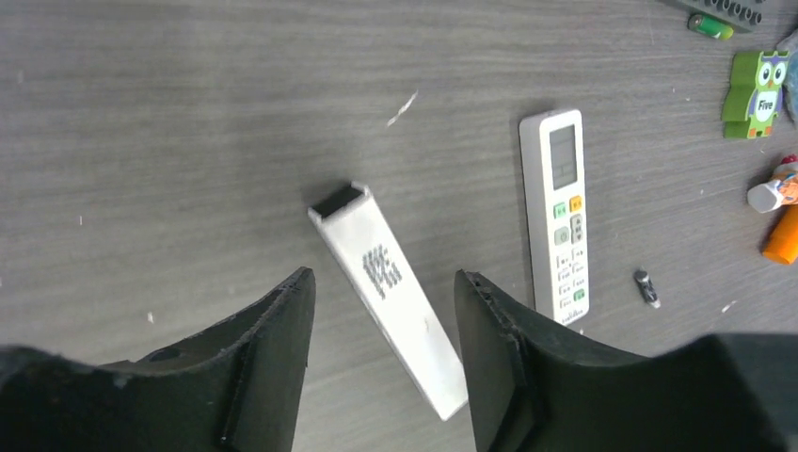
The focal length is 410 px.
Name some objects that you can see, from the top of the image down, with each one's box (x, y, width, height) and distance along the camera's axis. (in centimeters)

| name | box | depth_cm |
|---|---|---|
| green battery | [688, 14, 46, 26] | 30.0 |
| green owl block | [722, 51, 67, 88] | 33.4 |
| white remote control | [519, 110, 70, 215] | 24.7 |
| white rectangular box | [309, 183, 159, 238] | 19.2 |
| orange bottle | [763, 205, 35, 60] | 42.5 |

